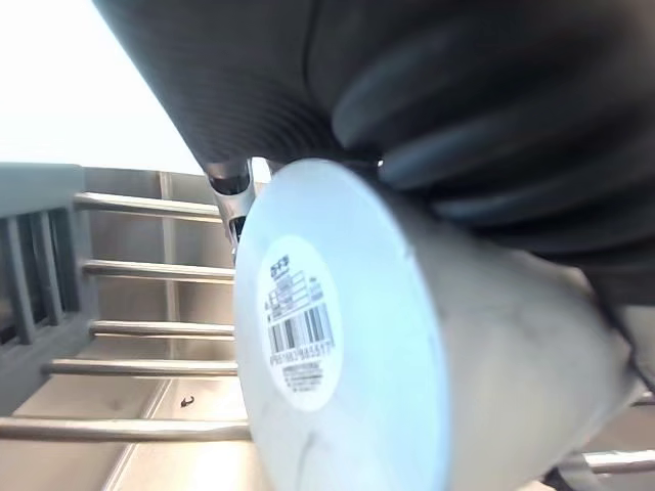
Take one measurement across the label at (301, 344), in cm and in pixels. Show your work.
Physical size ≈ 4.3 cm
Opposite edges: (295, 236), (305, 410)
Apparent size = √((305 − 295)² + (410 − 236)²) = 174 px
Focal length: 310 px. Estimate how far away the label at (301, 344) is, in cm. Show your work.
Depth = focal length × physical size ÷ apparent size = 310 × 4.3 ÷ 174 = 7.7 cm
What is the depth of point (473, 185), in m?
0.06
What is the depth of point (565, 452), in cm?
6.4
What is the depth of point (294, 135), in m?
0.08
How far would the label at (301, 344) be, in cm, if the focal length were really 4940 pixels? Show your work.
Depth = focal length × physical size ÷ apparent size = 4940 × 4.3 ÷ 174 = 122.1 cm
